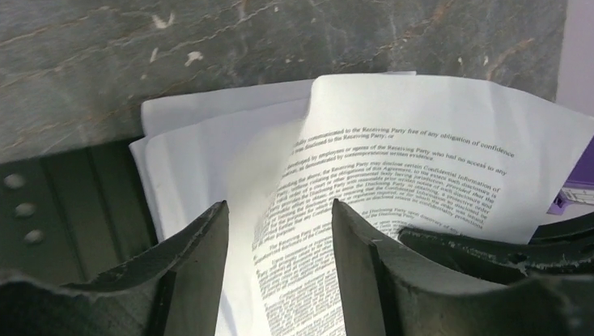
the point at (x=264, y=162) depth (from camera) (meters)	0.233
depth of the point at (x=164, y=270) (meters)	0.077
the point at (x=333, y=187) observed depth (meters)	0.245
lens-to-point at (x=384, y=26) distance (meters)	0.280
dist the point at (x=126, y=7) to the point at (x=135, y=104) (meters)	0.049
